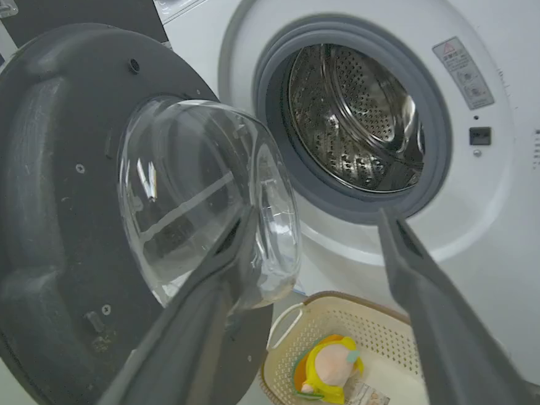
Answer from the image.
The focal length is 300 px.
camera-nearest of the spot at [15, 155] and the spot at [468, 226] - the spot at [15, 155]
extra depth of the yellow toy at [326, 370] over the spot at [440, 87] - 21.4 cm
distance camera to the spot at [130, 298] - 26.6 cm
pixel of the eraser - no eraser in this image
